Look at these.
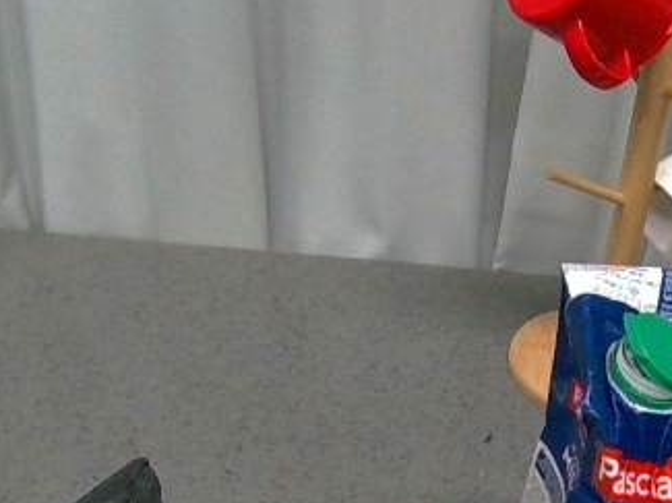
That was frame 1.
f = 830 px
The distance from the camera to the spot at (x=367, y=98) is 67.0cm.
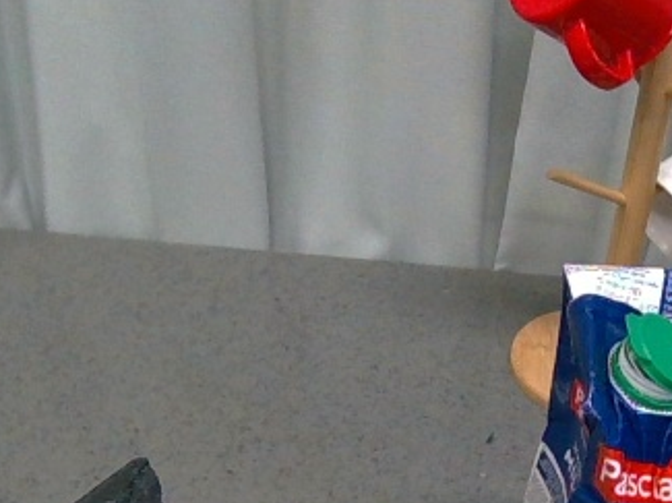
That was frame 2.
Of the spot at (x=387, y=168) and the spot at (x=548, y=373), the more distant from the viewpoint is the spot at (x=387, y=168).
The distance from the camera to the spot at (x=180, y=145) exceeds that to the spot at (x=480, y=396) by 16.0cm.
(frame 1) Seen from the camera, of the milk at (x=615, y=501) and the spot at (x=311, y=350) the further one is the spot at (x=311, y=350).
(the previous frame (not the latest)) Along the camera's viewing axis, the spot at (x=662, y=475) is 26.1cm out.
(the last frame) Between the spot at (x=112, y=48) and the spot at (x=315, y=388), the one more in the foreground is the spot at (x=315, y=388).
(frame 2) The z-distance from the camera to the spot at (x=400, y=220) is 71.2cm.
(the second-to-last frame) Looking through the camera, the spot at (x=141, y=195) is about 74.7cm away.
